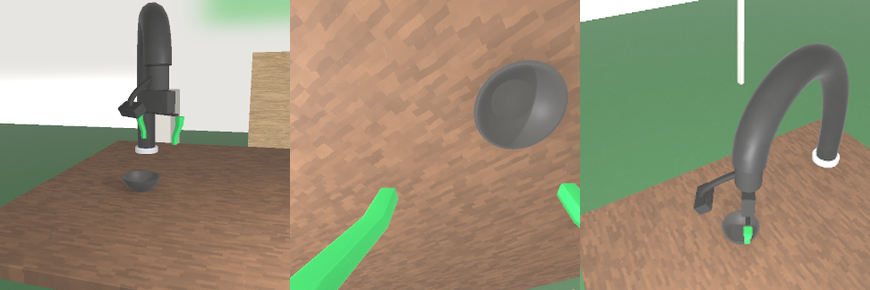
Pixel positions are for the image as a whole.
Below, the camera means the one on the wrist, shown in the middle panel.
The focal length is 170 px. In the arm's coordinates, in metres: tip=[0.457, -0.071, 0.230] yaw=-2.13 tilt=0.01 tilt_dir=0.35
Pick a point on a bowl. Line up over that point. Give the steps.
Bowl: at (520, 104)
Going straight down, the gripper lands at: (469, 110)
Error right in the picture ≈ 0.066 m
Error up in the picture ≈ 0.009 m
Picture right, in the arm's axes = (cos(yaw), sin(yaw)) = (cos(-2.13), sin(-2.13)) = (-0.531, -0.848)
Picture up, in the arm's axes = (-sin(yaw), cos(yaw)) = (0.848, -0.531)
Move = error right × picture right + error up × picture up = 0.066 × (-0.531, -0.848) + 0.009 × (0.848, -0.531) = (-0.027, -0.061) m
New position = tip + move = (0.457, -0.071) + (-0.027, -0.061) = (0.430, -0.132) m
Distance to move = √((-0.027)² + (-0.061)²) = 0.067 m
Lined up to begin with (within 0.02 m)? 0.067 ≥ 0.02, so no
